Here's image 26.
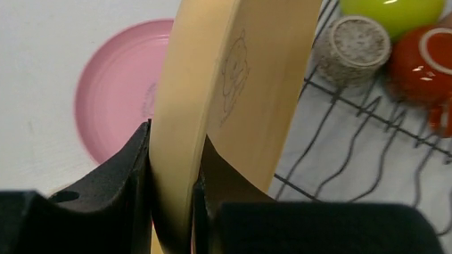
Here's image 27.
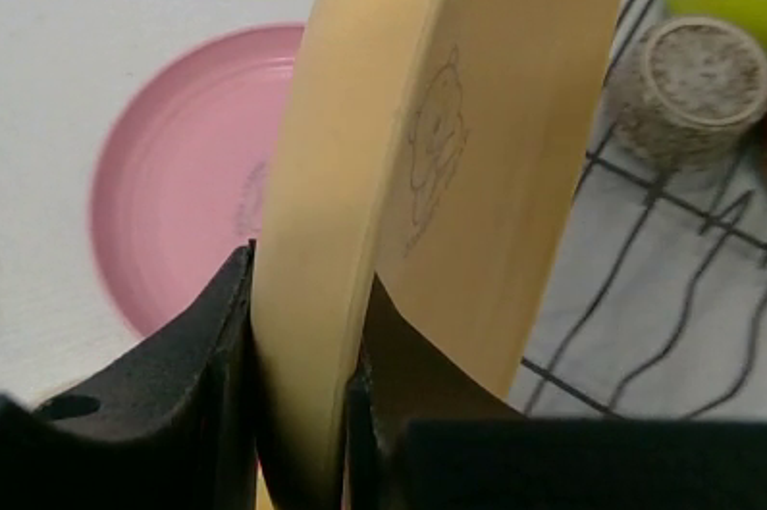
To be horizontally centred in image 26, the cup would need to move left.
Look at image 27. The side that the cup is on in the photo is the right.
